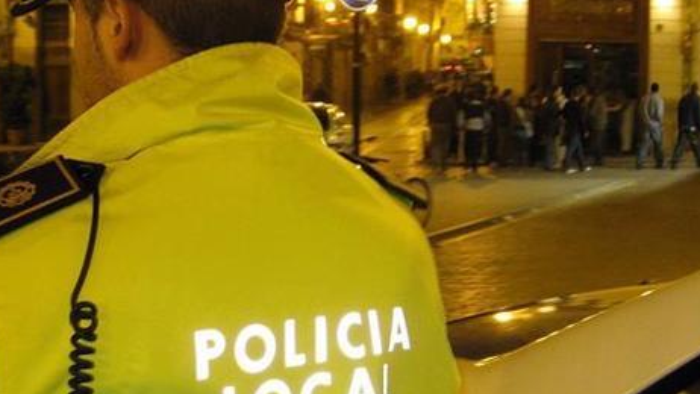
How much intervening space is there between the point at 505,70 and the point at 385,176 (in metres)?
33.9

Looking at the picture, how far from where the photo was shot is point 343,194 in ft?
5.71

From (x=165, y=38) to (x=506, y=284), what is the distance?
1218 centimetres

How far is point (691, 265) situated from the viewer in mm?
14904

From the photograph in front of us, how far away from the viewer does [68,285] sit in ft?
4.97

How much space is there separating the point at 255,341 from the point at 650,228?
57.8ft

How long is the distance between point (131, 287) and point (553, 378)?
1332 mm

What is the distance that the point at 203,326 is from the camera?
5.09 ft

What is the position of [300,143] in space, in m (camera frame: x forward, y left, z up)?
(1.73, 0.06, 0.07)

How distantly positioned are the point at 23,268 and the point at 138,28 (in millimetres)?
373

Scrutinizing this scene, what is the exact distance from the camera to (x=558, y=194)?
77.7 feet

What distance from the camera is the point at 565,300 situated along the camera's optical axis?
4.37 meters

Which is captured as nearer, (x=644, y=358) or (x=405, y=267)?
(x=405, y=267)

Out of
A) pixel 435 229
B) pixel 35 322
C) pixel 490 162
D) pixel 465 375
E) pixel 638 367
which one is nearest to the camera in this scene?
pixel 35 322

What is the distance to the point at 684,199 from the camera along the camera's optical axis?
76.4 feet

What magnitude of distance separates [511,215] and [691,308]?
59.0 ft

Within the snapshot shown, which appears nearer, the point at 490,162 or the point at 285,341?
the point at 285,341

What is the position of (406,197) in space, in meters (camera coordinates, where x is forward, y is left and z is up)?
(1.99, -0.08, 0.00)

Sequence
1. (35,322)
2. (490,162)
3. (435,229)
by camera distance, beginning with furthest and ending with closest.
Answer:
(490,162), (435,229), (35,322)

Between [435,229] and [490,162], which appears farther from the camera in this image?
[490,162]

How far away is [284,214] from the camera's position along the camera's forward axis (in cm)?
165

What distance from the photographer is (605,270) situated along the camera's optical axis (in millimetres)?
14598

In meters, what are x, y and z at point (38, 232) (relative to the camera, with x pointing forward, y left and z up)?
(1.52, 0.33, -0.04)
